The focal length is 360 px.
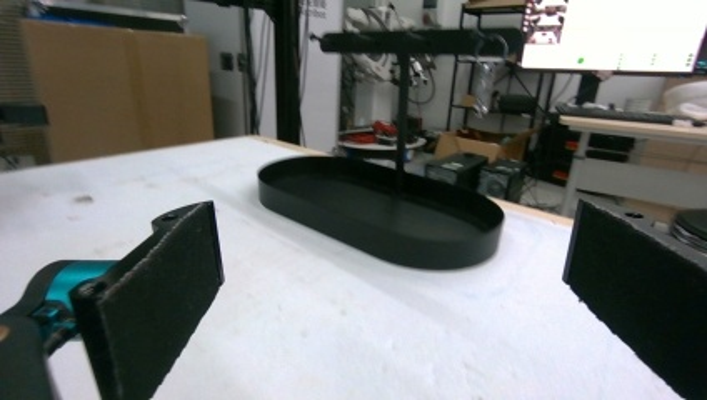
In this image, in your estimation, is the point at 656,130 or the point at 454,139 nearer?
the point at 656,130

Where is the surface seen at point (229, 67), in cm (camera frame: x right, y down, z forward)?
(-67.8, -72.5, 198.1)

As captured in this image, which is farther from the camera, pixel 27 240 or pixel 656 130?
pixel 656 130

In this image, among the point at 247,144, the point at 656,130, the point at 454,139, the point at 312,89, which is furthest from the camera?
the point at 454,139

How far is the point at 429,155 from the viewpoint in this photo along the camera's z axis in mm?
3434

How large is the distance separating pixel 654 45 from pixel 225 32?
1921mm

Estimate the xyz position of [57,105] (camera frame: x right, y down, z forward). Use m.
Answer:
(-1.286, -0.409, 1.566)

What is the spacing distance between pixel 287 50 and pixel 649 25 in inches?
54.57

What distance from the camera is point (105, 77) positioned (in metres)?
1.633

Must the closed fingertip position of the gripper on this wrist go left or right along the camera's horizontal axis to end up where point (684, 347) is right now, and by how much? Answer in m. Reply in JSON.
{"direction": "right", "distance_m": 0.049}

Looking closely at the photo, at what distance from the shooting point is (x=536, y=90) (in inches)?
113.56

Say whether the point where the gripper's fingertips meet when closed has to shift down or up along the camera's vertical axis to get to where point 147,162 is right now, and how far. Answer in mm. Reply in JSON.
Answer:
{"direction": "up", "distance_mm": 65}

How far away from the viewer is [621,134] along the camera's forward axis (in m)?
1.286

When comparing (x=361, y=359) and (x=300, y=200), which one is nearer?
(x=361, y=359)

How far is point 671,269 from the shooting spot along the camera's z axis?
65 mm

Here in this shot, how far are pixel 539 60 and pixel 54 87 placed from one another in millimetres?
2123

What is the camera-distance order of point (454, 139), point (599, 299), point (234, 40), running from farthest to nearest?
point (454, 139)
point (234, 40)
point (599, 299)

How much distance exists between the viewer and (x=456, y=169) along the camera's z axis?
169.0 cm

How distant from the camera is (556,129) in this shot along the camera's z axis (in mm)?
2542

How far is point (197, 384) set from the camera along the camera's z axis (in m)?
0.192

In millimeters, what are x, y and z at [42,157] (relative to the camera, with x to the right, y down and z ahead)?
(-1684, -228, 1951)

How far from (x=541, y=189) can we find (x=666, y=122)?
1.541 m

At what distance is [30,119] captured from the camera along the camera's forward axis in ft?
1.318

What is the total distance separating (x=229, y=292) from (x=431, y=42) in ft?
0.975

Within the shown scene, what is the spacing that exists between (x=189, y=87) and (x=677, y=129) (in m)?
2.094

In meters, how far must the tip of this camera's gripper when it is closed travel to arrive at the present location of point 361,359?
0.132

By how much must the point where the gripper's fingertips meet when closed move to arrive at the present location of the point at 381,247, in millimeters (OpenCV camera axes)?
(16, 35, 205)
